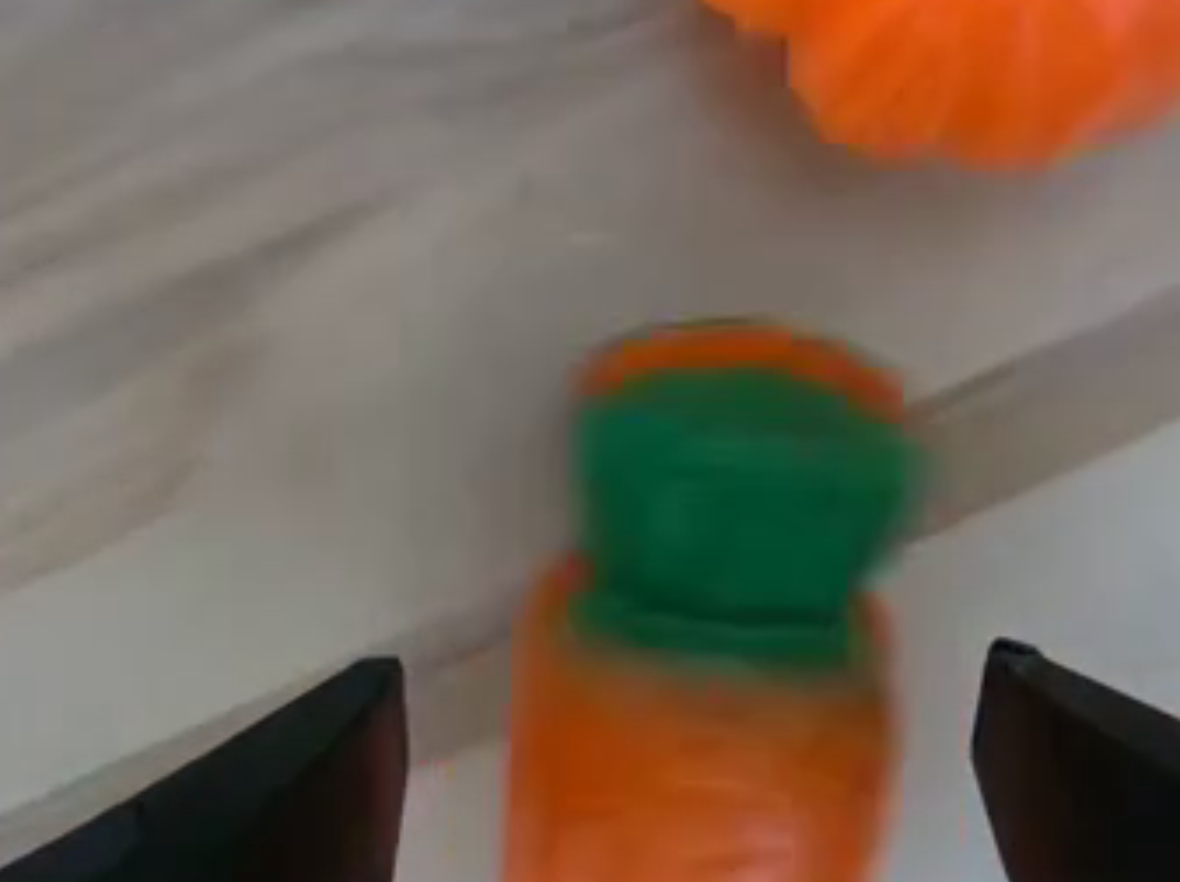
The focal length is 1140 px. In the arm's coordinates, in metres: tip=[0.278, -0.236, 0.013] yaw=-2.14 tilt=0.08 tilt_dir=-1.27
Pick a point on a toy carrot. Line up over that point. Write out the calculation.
Toy carrot: pixel (702, 726)
Spot straight below the gripper: (683, 702)
Gap right in the picture ≈ 0.001 m
Gap up in the picture ≈ 0.001 m
Picture right, in the arm's axes = (cos(yaw), sin(yaw)) = (cos(-2.14), sin(-2.14)) = (-0.539, -0.842)
Picture up, in the arm's axes = (-sin(yaw), cos(yaw)) = (0.842, -0.539)
Move = gap right × picture right + gap up × picture up = 0.001 × (-0.539, -0.842) + 0.001 × (0.842, -0.539) = (0.000, -0.001) m
New position = tip + move = (0.278, -0.236) + (0.000, -0.001) = (0.278, -0.237) m
Length of the move = √(0.000² + (-0.001)²) = 0.001 m
Lined up already (within 0.02 m)? 0.001 < 0.02, so yes
